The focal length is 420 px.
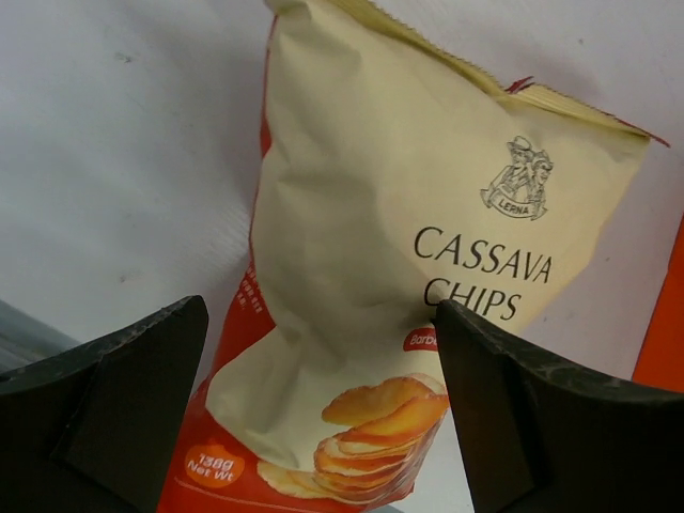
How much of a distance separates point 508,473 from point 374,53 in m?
0.111

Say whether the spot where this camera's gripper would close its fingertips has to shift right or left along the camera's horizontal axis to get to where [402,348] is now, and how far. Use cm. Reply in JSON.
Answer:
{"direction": "right", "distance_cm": 2.9}

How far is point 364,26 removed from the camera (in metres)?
0.119

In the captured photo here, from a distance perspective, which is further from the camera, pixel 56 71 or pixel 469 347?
pixel 56 71

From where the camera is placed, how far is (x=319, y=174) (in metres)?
0.131

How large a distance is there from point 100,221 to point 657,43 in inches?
11.77

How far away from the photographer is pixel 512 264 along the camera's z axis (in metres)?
0.150

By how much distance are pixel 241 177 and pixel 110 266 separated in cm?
8.1

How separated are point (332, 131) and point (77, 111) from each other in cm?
12.9

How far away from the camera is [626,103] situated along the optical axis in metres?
0.229

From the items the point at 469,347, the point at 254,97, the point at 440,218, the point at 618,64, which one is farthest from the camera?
the point at 618,64

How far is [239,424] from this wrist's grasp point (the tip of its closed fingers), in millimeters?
62

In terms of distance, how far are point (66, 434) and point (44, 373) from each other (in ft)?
0.044

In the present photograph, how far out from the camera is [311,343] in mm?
151

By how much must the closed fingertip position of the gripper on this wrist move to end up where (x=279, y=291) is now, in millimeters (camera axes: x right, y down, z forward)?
(-15, -6, 5)

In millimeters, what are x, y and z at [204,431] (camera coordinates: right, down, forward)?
(-55, 72, 177)

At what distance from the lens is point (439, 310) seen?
0.144 meters

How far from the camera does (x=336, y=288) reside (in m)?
0.140

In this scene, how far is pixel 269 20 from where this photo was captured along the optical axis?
18.1 cm

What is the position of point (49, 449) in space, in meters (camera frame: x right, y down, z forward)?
(-0.048, 0.032, 0.070)

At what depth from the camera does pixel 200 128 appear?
0.194 m

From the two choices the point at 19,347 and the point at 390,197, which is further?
the point at 19,347

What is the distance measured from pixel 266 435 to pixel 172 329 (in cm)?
6.5

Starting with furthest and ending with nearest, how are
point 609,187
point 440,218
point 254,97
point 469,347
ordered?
1. point 254,97
2. point 609,187
3. point 440,218
4. point 469,347

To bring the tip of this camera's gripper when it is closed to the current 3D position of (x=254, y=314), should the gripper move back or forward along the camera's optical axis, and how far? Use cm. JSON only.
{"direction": "forward", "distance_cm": 3.4}

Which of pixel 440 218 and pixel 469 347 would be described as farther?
pixel 440 218

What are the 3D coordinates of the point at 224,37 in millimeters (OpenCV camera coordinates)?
(-47, -97, 180)
